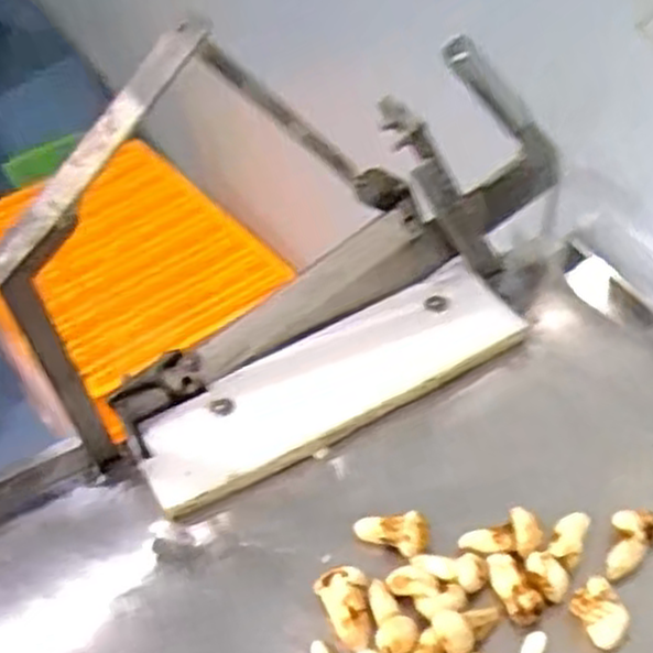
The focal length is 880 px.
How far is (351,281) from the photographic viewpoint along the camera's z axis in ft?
2.35

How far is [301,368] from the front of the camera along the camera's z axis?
27.73 inches

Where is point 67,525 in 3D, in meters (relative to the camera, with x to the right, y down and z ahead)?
(-0.188, 0.146, 0.641)

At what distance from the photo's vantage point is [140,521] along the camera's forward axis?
62.3 centimetres

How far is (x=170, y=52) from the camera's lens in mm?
518

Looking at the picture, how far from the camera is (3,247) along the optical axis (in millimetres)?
539

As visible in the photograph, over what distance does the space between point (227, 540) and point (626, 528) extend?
0.28 m

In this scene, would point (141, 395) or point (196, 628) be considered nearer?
point (196, 628)

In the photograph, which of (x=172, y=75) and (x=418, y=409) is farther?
(x=418, y=409)

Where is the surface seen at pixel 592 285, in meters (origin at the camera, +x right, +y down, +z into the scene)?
(0.221, -0.033, 0.730)

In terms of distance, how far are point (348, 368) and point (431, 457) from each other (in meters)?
0.10

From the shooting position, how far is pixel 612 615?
1.696 feet

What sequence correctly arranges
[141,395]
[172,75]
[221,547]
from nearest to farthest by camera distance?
[172,75] < [221,547] < [141,395]

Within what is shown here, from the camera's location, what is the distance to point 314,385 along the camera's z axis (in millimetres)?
686

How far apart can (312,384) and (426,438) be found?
10.0 cm

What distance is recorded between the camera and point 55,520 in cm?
64.2

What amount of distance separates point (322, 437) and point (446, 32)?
11.97 inches

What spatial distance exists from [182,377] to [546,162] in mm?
347

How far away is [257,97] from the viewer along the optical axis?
0.56m

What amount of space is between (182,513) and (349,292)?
0.741ft

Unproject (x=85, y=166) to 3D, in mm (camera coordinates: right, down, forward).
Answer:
(-138, -89, 538)

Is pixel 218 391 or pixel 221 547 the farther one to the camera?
pixel 218 391

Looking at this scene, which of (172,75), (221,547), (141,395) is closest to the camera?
(172,75)
